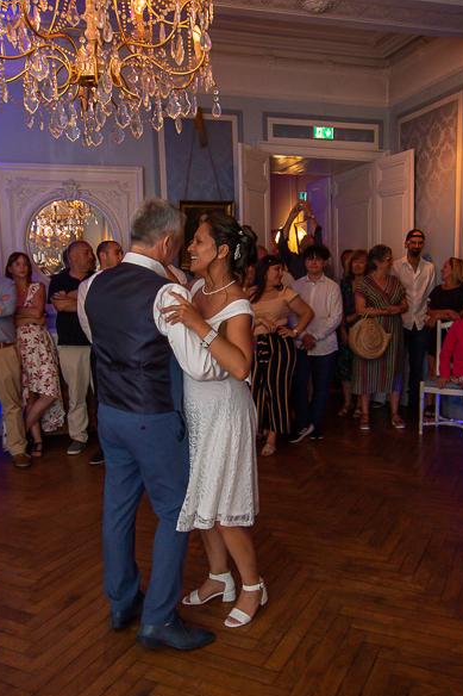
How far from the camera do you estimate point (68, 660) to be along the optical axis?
225cm

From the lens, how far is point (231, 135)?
665 cm

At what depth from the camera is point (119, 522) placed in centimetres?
228

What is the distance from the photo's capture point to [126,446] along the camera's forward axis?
217cm

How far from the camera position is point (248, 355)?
2.14 metres

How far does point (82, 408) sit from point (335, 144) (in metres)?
4.20

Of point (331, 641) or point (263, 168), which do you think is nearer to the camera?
point (331, 641)

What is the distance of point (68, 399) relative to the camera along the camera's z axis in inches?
209

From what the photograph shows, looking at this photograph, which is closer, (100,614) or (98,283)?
(98,283)

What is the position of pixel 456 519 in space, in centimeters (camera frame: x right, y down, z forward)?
(129, 98, 344)

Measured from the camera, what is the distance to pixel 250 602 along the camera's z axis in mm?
2440

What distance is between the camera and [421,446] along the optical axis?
16.1ft

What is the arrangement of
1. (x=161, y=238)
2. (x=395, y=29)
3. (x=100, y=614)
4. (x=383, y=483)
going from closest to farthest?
(x=161, y=238)
(x=100, y=614)
(x=383, y=483)
(x=395, y=29)

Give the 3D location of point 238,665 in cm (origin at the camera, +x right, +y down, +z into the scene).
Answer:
(3, 116, 219)

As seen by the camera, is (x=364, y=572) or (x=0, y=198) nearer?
(x=364, y=572)

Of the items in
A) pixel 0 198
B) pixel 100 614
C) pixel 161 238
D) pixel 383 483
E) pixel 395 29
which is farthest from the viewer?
pixel 0 198

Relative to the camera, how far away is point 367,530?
331cm

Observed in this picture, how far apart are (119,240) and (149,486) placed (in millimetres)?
4590

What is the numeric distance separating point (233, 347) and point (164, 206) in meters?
0.54

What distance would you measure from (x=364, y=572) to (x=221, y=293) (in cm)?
155

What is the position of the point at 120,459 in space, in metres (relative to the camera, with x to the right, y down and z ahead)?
(-0.41, 0.41, 2.24)

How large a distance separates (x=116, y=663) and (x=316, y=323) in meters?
3.51

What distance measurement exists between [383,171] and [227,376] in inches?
211
